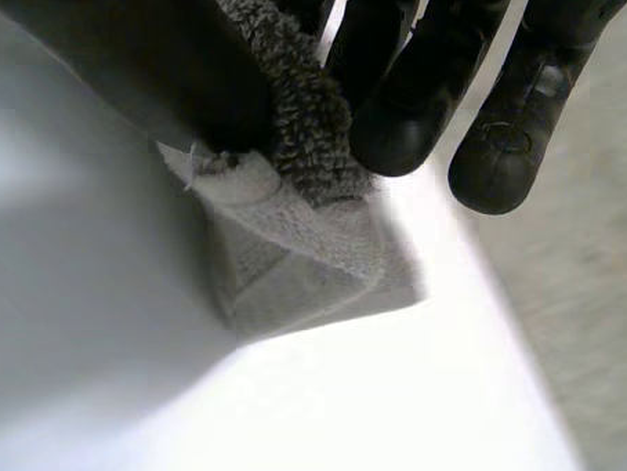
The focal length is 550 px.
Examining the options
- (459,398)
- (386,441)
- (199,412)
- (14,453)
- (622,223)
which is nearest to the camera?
(14,453)

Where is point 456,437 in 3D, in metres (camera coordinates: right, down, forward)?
(0.101, 0.142, 0.387)

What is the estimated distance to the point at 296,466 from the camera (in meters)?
0.25

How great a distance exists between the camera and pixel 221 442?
0.742 feet

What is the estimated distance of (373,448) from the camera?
0.30m

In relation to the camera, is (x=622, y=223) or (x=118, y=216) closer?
(x=118, y=216)

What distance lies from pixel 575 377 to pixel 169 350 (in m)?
0.52

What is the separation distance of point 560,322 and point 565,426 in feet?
0.39

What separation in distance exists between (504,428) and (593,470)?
221mm

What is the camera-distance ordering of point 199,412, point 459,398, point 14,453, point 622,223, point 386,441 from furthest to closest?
point 622,223
point 459,398
point 386,441
point 199,412
point 14,453

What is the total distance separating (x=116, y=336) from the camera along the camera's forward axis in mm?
207

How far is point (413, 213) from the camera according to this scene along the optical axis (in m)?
0.51

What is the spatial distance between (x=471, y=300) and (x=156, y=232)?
0.38 meters

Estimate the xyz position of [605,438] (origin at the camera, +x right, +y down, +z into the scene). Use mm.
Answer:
(315, 219, 588)

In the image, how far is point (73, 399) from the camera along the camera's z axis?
185mm

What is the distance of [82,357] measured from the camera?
193 millimetres

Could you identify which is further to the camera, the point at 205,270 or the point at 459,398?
the point at 459,398

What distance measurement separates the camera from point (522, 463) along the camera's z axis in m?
0.47

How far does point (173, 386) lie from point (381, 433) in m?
0.15

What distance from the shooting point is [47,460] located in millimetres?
172

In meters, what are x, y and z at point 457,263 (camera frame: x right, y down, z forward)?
(0.145, 0.027, 0.548)

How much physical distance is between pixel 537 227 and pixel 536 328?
0.372ft

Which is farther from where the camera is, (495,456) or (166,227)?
(495,456)
